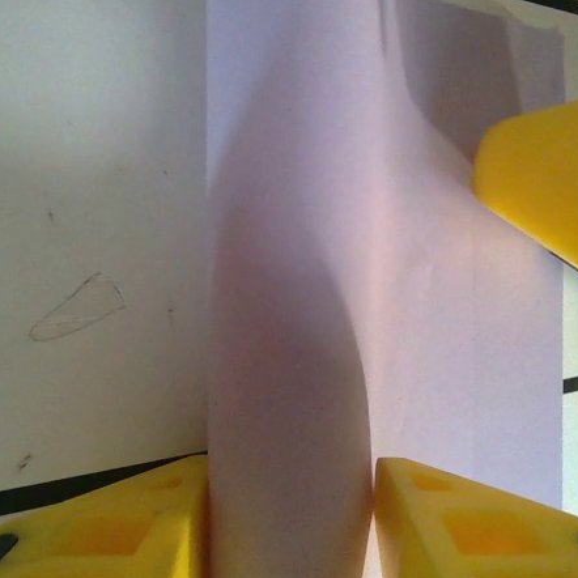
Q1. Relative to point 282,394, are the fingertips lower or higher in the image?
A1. lower

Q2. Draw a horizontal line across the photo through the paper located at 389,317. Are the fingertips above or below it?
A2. below

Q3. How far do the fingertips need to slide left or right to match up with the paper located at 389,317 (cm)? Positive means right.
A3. 1.9

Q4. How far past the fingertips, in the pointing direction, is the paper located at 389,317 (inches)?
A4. 1.0

